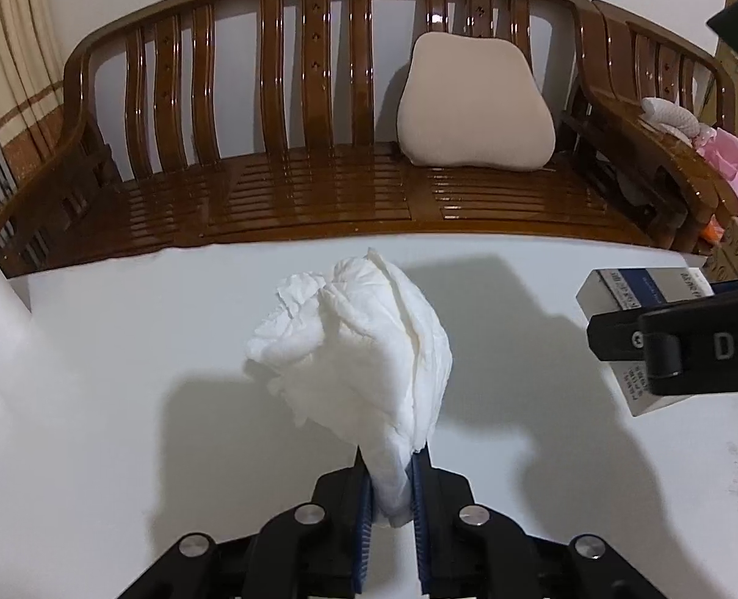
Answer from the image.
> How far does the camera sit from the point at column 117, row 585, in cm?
12.7 centimeters
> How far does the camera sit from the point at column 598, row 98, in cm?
76.5 centimeters
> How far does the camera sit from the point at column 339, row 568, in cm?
5.9 centimeters
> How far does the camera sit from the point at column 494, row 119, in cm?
82.7 centimeters
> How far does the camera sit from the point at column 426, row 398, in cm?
10.5 centimeters
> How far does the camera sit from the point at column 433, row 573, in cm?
5.8 centimeters
